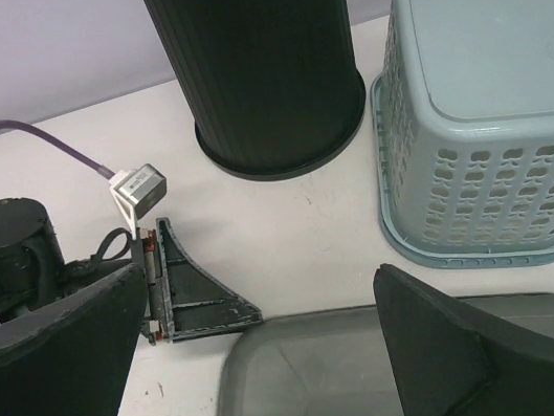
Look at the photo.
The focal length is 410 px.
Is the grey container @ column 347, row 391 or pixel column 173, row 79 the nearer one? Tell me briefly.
It's the grey container @ column 347, row 391.
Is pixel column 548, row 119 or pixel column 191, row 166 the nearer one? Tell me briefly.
It's pixel column 548, row 119.
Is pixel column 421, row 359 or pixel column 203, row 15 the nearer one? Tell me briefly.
It's pixel column 421, row 359.
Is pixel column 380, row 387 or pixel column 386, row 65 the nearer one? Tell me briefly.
It's pixel column 380, row 387.
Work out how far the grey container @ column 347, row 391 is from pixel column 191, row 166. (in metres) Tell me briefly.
Roughly 0.345 m.
